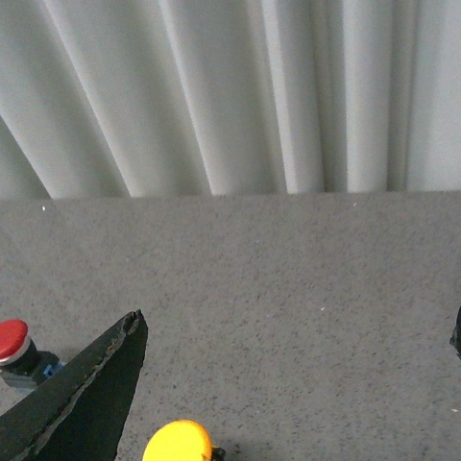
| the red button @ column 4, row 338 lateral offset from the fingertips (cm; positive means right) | -21 |
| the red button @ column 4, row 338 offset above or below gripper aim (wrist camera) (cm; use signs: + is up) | -15 |
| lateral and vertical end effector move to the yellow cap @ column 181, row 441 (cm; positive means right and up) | (-5, -14) |
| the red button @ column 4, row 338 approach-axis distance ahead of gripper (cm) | 14 |
